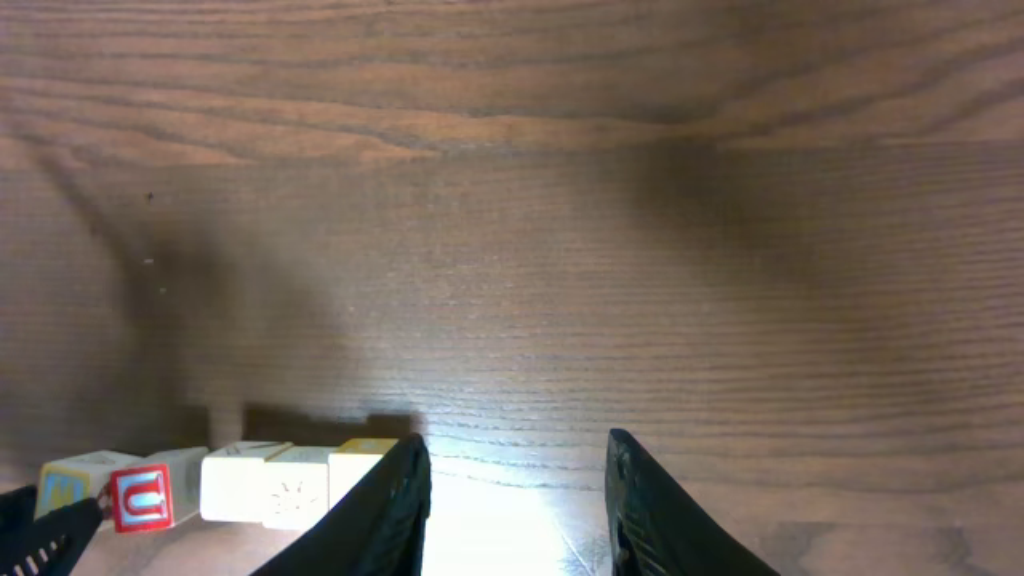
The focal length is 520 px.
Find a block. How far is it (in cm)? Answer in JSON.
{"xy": [232, 498], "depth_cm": 23.7}
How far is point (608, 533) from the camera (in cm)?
25.2
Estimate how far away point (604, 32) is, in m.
0.263
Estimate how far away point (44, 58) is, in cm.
29.2
